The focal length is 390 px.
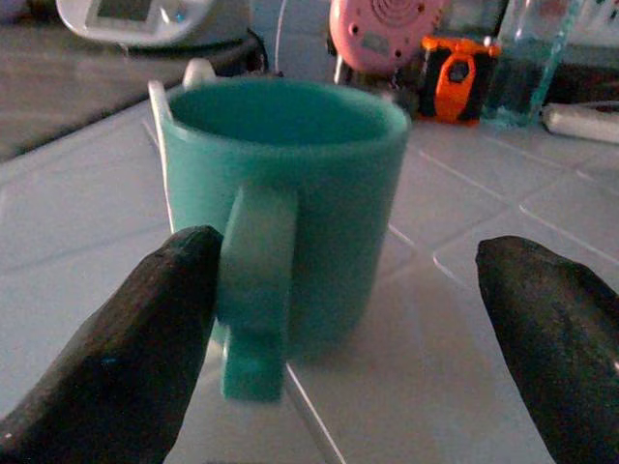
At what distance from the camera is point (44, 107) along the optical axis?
39.4 centimetres

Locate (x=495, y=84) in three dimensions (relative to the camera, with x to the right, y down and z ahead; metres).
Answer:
(0.209, -0.159, 0.442)

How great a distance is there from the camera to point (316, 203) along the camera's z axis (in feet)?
0.337

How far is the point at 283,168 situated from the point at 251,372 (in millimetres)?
47

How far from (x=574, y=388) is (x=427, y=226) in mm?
196

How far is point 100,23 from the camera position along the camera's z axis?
2.063ft

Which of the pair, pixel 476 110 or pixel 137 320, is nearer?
pixel 137 320

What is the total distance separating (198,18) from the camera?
23.81 inches

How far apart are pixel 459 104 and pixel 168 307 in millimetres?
438

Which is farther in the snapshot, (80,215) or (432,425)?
(80,215)

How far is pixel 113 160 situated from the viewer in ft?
0.995

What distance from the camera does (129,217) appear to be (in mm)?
236

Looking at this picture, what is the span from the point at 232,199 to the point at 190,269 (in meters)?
0.030

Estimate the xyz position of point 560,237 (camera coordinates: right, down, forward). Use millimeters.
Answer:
(164, 7, 256)

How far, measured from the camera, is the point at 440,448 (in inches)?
5.15

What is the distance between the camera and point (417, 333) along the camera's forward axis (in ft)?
0.568

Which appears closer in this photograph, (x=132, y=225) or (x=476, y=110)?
(x=132, y=225)

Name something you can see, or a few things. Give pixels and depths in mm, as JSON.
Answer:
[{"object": "teal mug", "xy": [290, 193], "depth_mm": 97}, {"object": "handle", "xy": [253, 279], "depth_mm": 73}]
